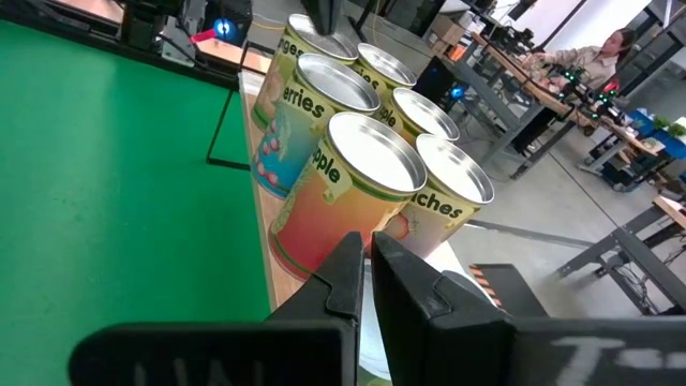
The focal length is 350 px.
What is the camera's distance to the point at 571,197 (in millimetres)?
3952

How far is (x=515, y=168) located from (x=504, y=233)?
1.465 m

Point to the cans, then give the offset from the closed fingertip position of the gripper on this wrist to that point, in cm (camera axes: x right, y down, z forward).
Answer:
(370,161), offset (0.7, -3.6, 9.6)

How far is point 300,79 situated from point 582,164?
19.558 ft

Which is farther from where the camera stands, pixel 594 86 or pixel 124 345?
pixel 594 86

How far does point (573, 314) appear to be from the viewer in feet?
7.383

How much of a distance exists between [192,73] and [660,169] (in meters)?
6.025

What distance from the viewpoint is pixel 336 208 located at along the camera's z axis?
205 mm

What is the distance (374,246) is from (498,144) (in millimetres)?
3557

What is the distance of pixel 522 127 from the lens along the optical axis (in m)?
3.144

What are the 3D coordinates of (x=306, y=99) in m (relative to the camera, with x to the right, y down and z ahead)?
(-0.025, -0.065, 0.248)

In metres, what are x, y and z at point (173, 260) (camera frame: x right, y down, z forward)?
(-0.178, 0.073, 0.370)

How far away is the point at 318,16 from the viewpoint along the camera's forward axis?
276 millimetres

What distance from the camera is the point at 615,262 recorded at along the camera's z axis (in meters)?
2.561

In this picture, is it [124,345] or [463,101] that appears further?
[463,101]

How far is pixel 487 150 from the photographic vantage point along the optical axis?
355.5 cm

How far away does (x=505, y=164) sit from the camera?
148.06 inches

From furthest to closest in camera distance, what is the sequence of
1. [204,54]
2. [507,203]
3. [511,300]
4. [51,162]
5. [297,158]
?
[507,203] > [511,300] > [204,54] > [51,162] > [297,158]
